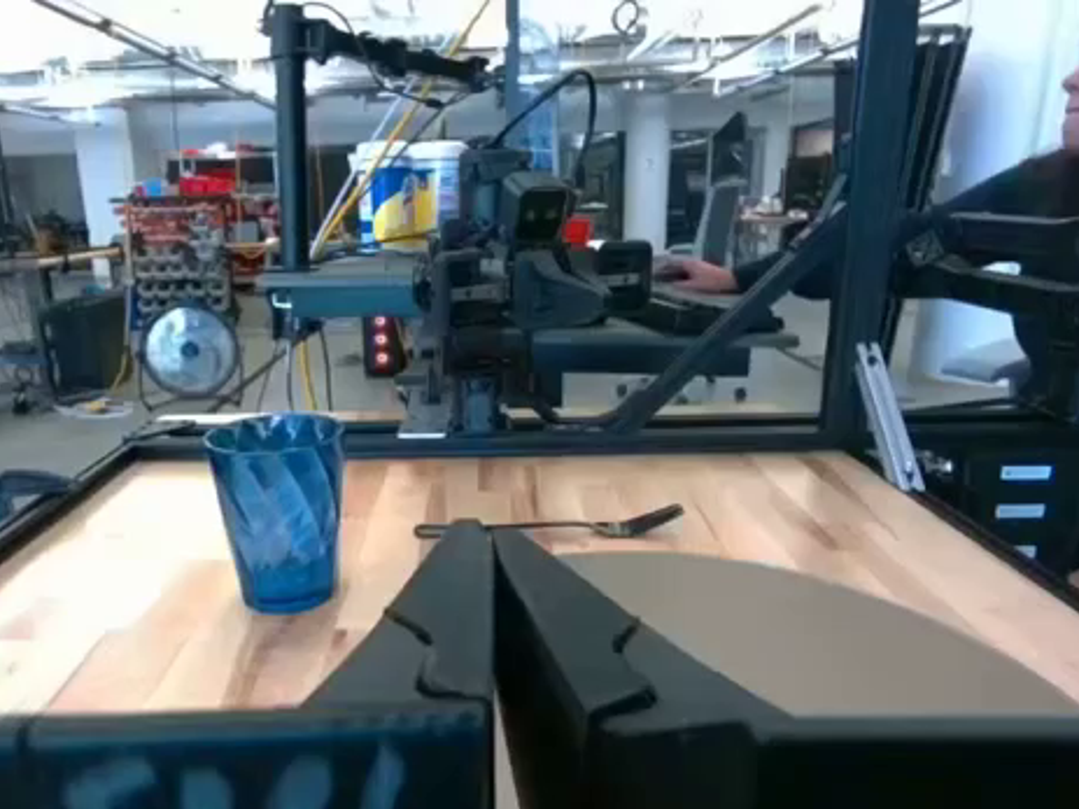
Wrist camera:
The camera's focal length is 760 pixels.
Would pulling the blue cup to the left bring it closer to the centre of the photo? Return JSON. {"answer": "no"}
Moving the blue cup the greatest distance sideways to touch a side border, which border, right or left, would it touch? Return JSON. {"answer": "right"}
